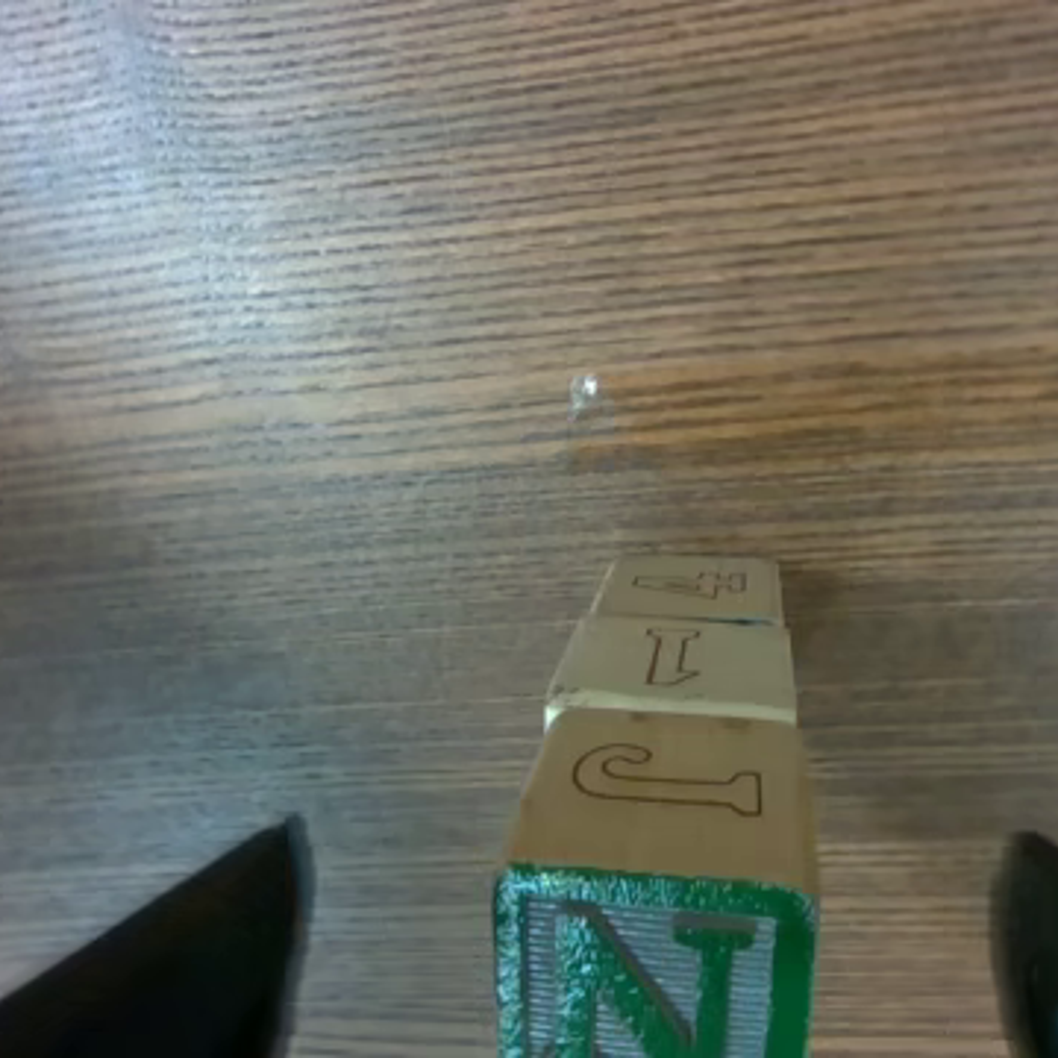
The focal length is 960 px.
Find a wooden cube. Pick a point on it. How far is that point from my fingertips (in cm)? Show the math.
Where the fingertips would meet: at (650, 876), depth ≈ 9.5 cm
Wooden cube: at (656, 883), depth ≈ 8.5 cm
Ahead = object depth - fingertip depth = 8.5 - 9.5 = -1.0 cm
Right of the fingertips ≈ 0.1 cm
Down from the fingertips ≈ -0.3 cm
Straight-line distance = sqrt(ahead^2 + right^2 + down^2) = sqrt((-1.0)^2 + 0.1^2 + (-0.3)^2) = 1.0 cm
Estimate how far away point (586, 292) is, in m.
0.160
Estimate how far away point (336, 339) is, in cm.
16.7
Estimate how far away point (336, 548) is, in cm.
17.8
